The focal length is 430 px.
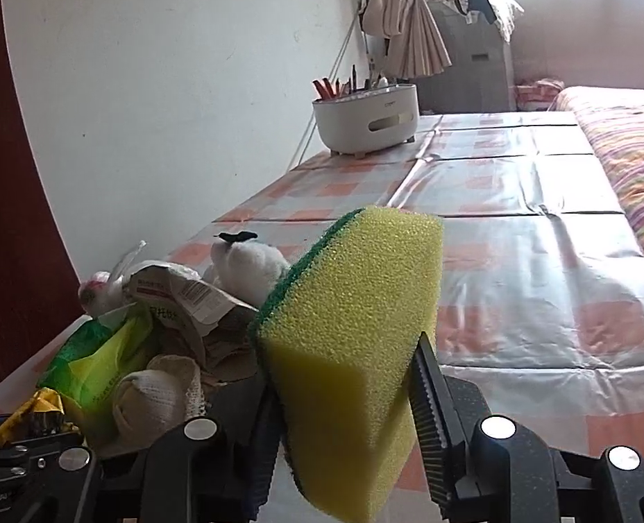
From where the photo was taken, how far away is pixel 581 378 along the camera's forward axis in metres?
0.218

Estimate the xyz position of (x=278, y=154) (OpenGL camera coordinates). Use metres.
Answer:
(-0.122, 0.296, -1.156)

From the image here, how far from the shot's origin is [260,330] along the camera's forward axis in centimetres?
8.8

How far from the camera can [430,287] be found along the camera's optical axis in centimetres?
11.1

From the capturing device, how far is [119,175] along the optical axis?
2.326 feet

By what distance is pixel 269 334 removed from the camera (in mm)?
86

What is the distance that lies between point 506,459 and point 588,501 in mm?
20

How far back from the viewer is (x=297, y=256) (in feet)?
1.522

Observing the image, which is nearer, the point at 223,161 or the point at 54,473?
the point at 54,473

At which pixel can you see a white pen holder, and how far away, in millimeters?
[363,123], 779 millimeters

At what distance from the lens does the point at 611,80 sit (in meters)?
1.977

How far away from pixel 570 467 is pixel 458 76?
222.3 centimetres

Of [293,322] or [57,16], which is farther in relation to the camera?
[57,16]

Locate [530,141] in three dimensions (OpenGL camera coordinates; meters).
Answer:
(0.387, 0.222, -0.705)

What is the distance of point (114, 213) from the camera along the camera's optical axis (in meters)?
0.706

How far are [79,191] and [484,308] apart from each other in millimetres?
649

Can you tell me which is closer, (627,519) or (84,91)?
(627,519)

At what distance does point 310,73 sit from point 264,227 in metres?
0.903
